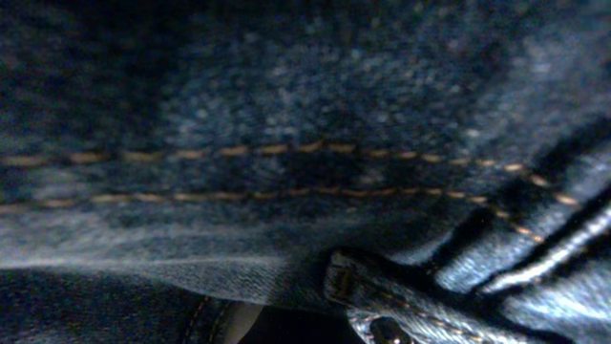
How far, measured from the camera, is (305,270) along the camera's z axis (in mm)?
80

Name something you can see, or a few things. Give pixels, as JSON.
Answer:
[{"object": "metal rivet", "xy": [382, 329]}, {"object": "jeans", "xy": [287, 87]}]

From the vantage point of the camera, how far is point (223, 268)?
3.20 inches

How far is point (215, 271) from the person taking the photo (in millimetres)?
82

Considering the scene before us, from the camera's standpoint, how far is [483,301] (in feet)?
0.27

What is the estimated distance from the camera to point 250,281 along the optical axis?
0.264ft
